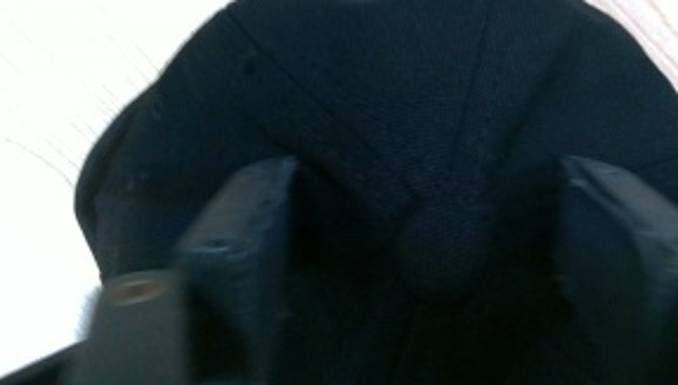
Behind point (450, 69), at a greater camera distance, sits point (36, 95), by 4.4 in.
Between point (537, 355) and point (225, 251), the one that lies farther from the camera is point (537, 355).
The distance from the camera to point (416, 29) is 4.0 in.
